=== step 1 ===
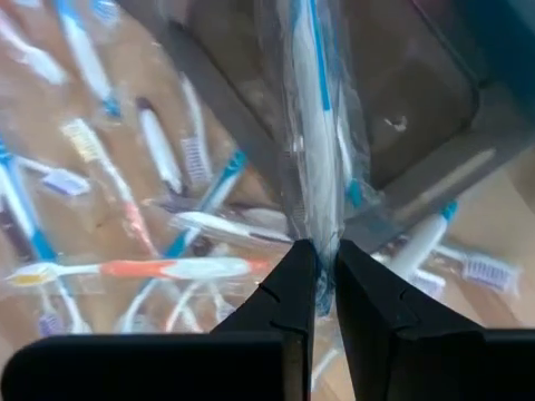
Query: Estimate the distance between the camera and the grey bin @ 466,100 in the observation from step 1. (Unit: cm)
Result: approx. 21 centimeters
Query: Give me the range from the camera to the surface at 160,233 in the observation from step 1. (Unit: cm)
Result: approx. 26 centimeters
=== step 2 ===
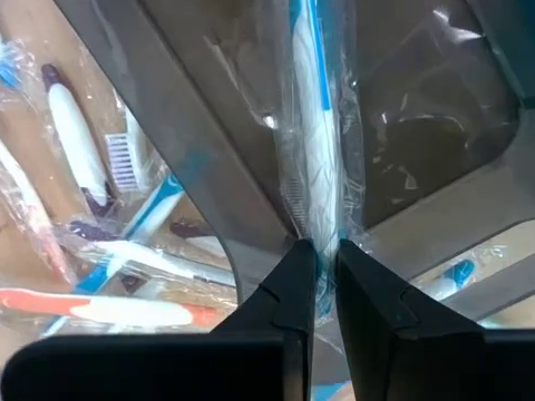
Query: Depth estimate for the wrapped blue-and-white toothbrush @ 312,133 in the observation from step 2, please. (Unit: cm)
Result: approx. 11 centimeters
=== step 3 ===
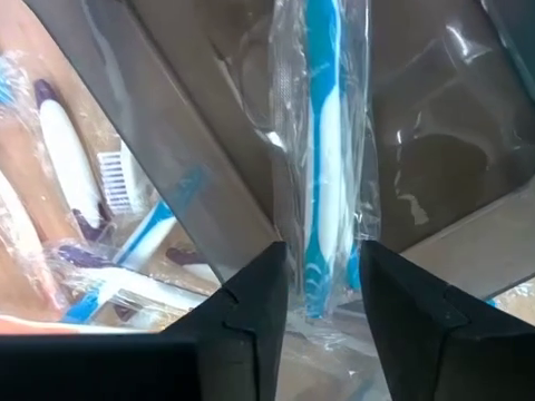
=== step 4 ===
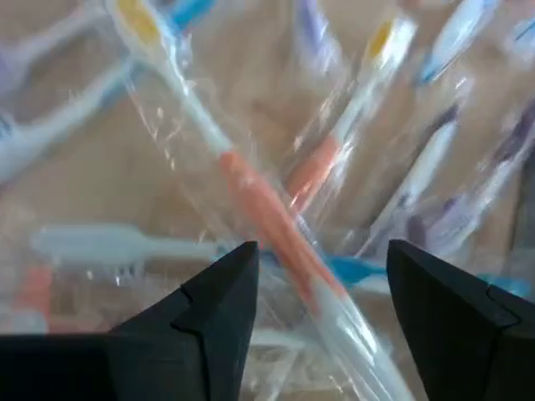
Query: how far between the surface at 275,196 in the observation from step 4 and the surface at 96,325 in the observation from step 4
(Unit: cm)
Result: approx. 7 centimeters
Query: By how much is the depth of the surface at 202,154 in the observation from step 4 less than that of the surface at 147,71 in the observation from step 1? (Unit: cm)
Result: 11 centimeters
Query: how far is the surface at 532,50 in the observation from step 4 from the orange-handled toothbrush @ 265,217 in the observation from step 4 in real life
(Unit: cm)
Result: approx. 18 centimeters
